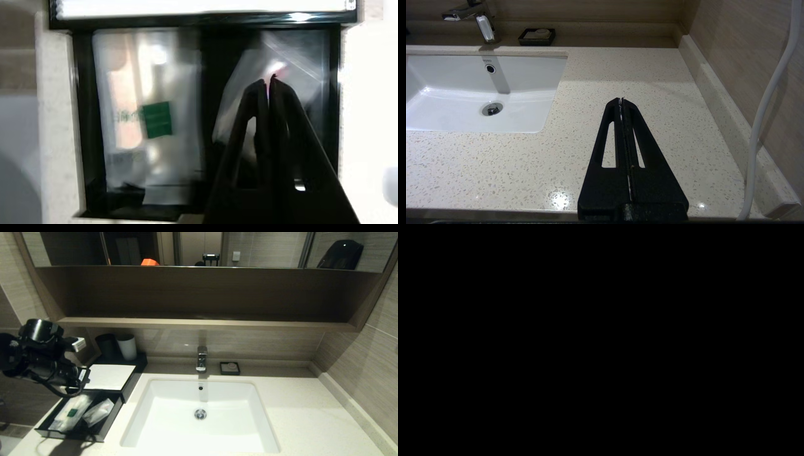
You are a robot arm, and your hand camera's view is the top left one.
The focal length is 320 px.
- The green-label packet near (147, 117): how wide? Roughly is fine.
- 2 centimeters.
- distance from camera to the green-label packet near (147, 117)? Roughly is fine.
- 26 centimeters.
- Guess how far the plain packet near (300, 58) is from the lens. Roughly is fine.
- 25 centimeters.
